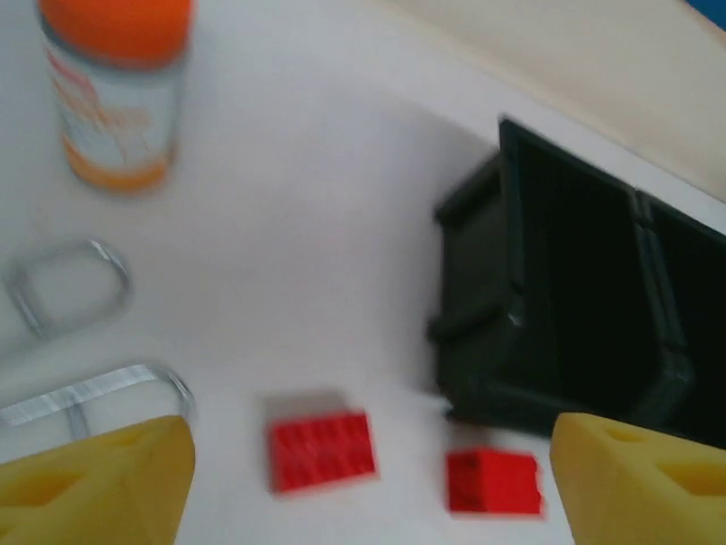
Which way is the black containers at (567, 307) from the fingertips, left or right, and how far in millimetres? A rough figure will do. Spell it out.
right one hundred forty-four millimetres
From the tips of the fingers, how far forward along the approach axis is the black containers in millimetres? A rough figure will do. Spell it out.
two hundred ten millimetres
